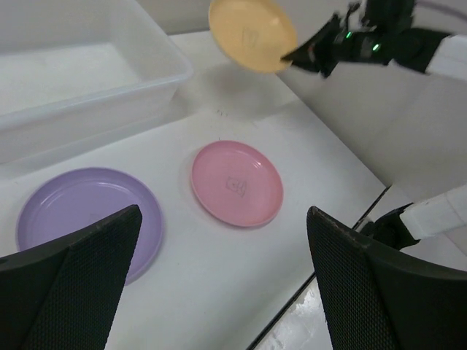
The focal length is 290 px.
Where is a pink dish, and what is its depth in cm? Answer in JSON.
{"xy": [236, 181], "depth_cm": 59.6}
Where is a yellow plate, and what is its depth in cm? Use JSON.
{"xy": [253, 32], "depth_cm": 61.9}
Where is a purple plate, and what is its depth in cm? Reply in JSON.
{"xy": [83, 196], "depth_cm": 46.1}
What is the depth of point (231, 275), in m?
0.484
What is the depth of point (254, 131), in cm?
70.3
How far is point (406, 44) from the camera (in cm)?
42.4
